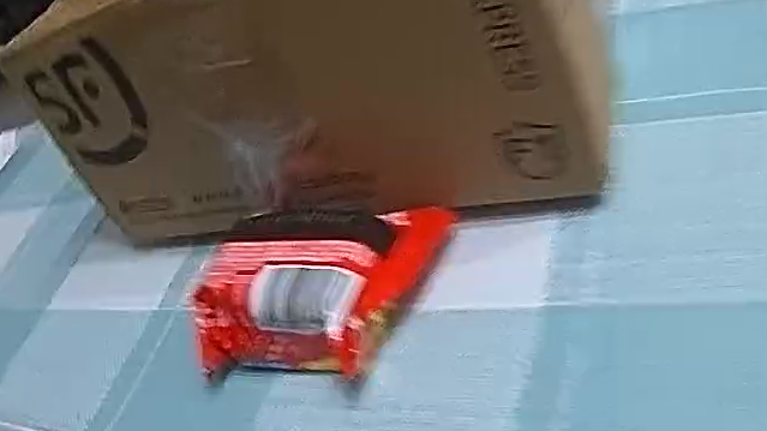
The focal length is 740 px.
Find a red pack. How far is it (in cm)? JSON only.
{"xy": [303, 289], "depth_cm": 20.1}
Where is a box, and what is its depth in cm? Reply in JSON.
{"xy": [389, 46], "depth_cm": 18.9}
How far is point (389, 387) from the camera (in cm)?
19.9
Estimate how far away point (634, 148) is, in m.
0.223
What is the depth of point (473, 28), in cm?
17.7
